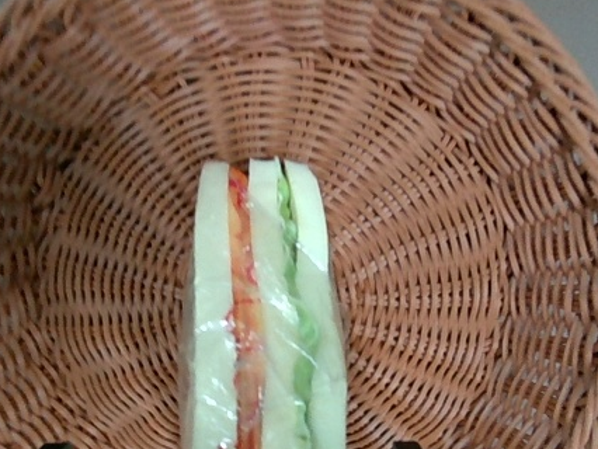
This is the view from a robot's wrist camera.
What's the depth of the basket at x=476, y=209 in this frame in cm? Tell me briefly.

Looks like 24.5 cm.

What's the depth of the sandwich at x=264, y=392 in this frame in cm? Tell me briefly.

Looks like 16.1 cm.

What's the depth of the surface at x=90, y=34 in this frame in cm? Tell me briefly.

Looks like 21.8 cm.

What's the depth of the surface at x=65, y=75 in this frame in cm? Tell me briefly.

Looks like 22.4 cm.

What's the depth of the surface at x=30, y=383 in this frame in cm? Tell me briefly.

Looks like 24.7 cm.

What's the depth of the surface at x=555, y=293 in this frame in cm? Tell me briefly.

Looks like 22.6 cm.

